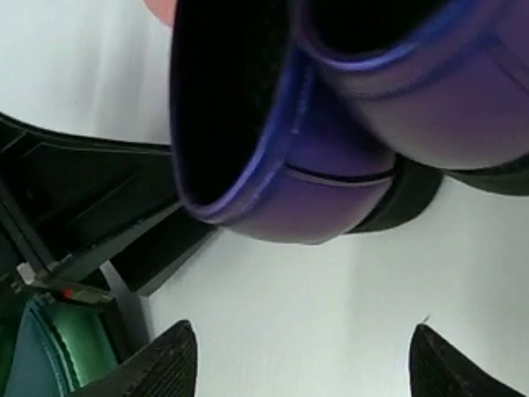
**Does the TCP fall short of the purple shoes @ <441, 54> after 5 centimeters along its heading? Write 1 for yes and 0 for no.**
0

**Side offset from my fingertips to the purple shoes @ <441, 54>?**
3.0 centimeters to the right

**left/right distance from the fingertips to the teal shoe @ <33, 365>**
15.4 centimeters to the left

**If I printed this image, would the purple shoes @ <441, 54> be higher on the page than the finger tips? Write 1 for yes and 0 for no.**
1

